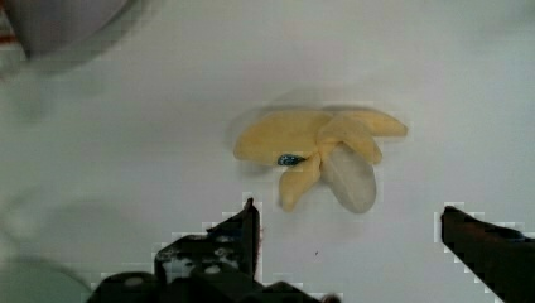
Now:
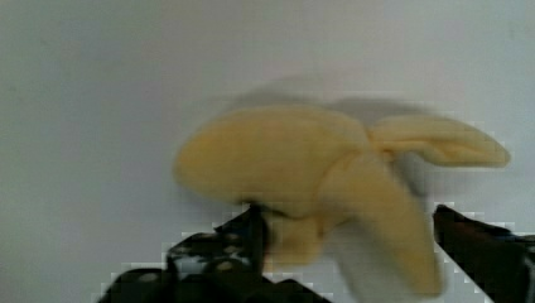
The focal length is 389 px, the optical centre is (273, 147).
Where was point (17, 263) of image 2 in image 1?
[128, 255]
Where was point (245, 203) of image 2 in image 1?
[244, 203]
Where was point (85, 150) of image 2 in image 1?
[154, 189]
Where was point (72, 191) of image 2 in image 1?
[151, 212]
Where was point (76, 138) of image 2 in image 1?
[148, 183]
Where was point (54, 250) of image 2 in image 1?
[148, 245]
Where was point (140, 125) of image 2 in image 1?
[182, 171]
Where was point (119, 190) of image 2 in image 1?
[176, 207]
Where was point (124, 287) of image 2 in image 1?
on the gripper
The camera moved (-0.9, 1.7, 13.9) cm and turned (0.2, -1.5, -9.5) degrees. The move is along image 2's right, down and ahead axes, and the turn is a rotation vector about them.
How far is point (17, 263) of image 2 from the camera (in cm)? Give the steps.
In image 1: (128, 255)
Lens distortion: small
Corrected for the turn = (128, 255) rotated by (-0.2, 1.5, 9.5) degrees = (124, 231)
Shift in x = 124 − 17 = 107 px
Pixels from centre = 124 − 273 = -149 px
Depth = (focal length × move right − pixels from centre × move ahead) / shift = (389 × (-0.9) − (-149) × 13.9) / 107 = (-350.1 − (-2071.1)) / 107 = 1721 / 107 = 16.1 cm
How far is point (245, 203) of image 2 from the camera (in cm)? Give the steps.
In image 1: (244, 203)
Lens distortion: small
Corrected for the turn = (244, 203) rotated by (-0.2, 1.5, 9.5) degrees = (245, 200)
Shift in y = 200 − 203 = -3 px, too small to triangulate
Estimated depth ≈ 16.0 cm
